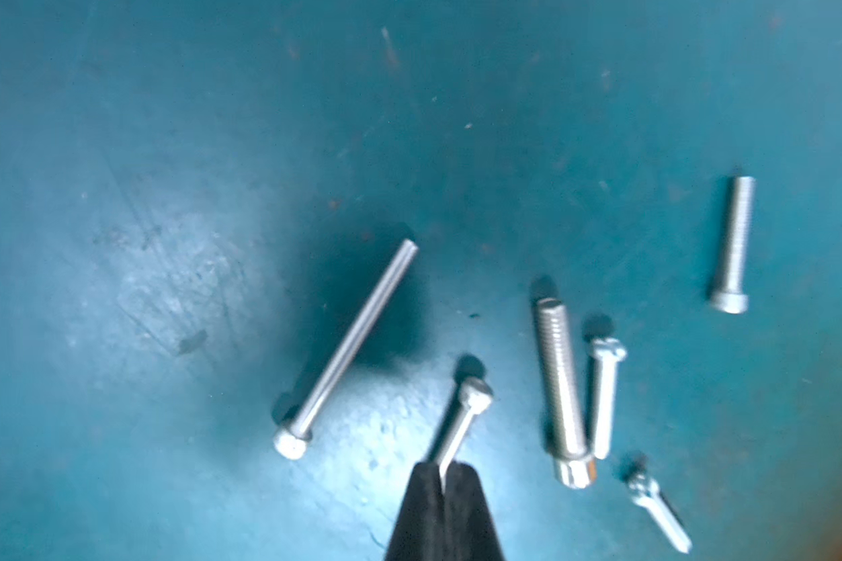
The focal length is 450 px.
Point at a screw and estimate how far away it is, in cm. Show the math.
Position in the image: (728, 297)
Opposite edges: (728, 312), (736, 177)
Span in the image = √((736 − 728)² + (312 − 177)²) = 135 px
True span ≈ 3.5 cm
Distance = focal length × true span ÷ span in the image = 450 × 3.5 ÷ 135 = 11.7 cm
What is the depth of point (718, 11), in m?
0.113
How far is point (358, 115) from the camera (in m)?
0.099
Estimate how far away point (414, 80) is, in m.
0.100
